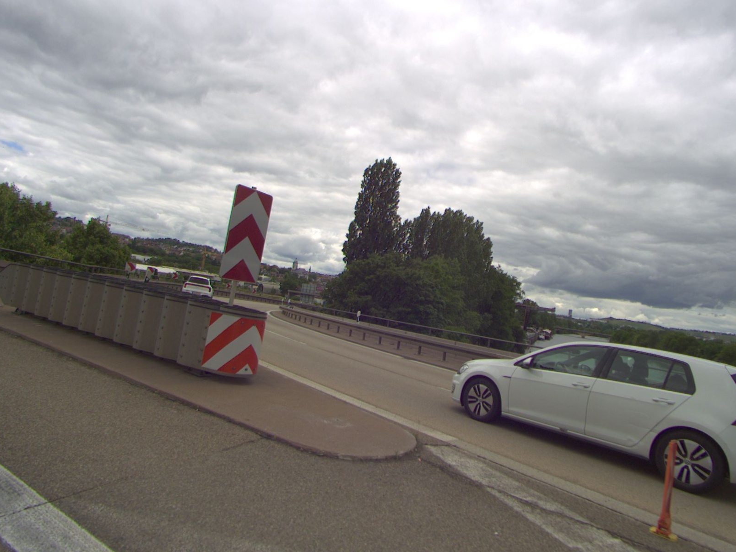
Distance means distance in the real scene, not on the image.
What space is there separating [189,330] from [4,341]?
3.25 metres

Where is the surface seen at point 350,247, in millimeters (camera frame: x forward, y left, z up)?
(46925, 1764, 2818)

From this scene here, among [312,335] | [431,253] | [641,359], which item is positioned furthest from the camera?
[431,253]

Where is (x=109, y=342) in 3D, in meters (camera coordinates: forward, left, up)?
(7.40, 4.09, -1.01)

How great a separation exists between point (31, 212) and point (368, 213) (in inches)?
1102

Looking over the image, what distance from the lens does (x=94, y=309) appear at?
7.25 meters

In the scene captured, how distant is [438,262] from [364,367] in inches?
1653

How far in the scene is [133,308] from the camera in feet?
22.0

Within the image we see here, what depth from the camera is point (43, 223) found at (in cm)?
2745

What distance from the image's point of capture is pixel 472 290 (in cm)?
7166

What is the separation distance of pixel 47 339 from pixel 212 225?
3.43 m

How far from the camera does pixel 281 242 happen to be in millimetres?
6316

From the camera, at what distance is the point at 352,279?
131 feet

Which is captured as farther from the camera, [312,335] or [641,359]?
[312,335]

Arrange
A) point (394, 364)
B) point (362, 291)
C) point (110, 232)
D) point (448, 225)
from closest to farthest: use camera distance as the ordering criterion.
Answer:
point (394, 364) → point (110, 232) → point (362, 291) → point (448, 225)

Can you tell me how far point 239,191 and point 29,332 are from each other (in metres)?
4.36

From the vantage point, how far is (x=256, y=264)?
634 cm

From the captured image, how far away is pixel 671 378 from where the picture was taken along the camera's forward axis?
5.73 metres

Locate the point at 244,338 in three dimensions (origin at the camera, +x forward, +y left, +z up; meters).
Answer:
(5.68, 1.52, -0.75)

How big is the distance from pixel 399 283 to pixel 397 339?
2041 cm

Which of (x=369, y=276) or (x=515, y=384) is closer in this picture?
(x=515, y=384)

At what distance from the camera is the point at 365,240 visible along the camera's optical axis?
4666cm
